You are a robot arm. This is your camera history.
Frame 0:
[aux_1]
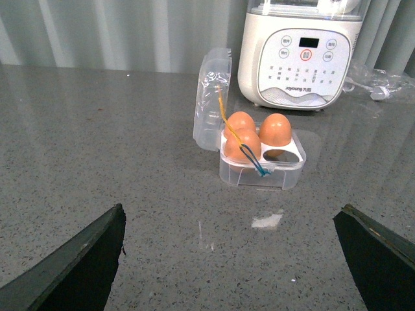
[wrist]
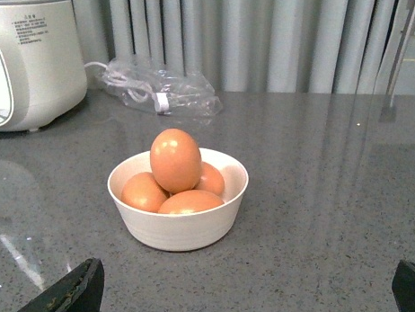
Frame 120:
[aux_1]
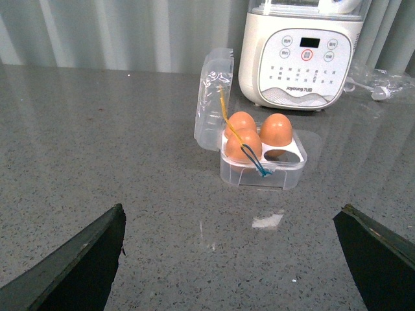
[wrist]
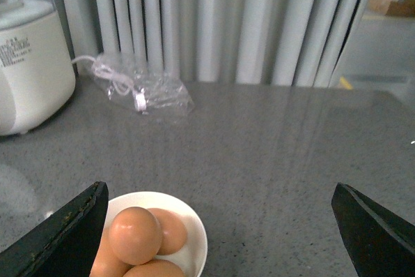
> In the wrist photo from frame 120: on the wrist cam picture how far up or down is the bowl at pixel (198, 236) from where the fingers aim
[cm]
14.6 centimetres down in the wrist view.
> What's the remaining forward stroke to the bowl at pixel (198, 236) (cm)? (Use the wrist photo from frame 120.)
9.7 centimetres ahead.
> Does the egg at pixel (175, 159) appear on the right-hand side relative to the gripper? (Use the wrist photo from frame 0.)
No.
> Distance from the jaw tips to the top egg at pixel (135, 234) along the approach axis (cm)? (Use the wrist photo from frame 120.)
About 6.9 centimetres along the axis.
